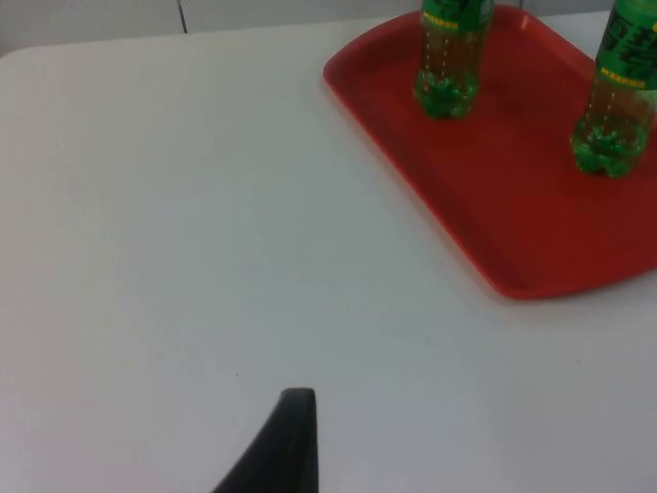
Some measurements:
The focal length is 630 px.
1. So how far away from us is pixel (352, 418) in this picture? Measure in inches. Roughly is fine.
16 inches
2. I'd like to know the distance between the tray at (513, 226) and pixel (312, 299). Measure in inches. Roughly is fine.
7 inches
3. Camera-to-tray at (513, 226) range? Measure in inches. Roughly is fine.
21 inches
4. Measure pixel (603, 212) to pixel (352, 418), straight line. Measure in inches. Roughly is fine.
11 inches
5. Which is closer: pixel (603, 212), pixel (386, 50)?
pixel (603, 212)
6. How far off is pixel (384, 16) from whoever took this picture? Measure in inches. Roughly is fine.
29 inches
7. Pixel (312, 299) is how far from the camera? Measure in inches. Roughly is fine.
19 inches
